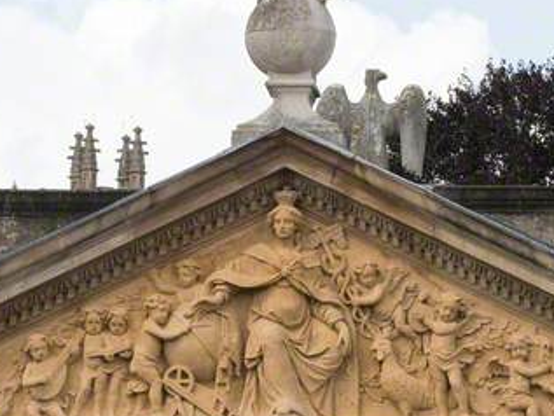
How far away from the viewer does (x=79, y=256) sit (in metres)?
47.9

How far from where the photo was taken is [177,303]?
158 ft

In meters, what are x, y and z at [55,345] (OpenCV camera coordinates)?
(-2.20, 1.36, 48.24)

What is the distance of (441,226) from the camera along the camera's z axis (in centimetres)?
4756

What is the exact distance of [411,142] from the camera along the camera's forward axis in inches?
2012

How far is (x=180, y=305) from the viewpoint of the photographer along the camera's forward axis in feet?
158

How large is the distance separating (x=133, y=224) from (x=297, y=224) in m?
1.61

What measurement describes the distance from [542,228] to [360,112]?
2.68 m

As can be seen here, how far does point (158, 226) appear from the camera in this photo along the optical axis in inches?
1886

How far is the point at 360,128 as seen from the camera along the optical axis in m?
51.4

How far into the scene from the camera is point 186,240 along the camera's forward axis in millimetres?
48125

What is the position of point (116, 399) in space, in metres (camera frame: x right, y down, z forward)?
(-1.59, 1.89, 48.17)

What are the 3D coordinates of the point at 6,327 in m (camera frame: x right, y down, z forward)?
(-2.68, 1.18, 48.24)

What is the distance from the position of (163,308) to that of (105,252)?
0.80 meters

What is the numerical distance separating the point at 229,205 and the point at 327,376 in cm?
194

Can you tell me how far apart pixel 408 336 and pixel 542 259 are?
1.58m

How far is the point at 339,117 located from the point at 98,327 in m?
4.57

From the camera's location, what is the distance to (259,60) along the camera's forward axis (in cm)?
4889
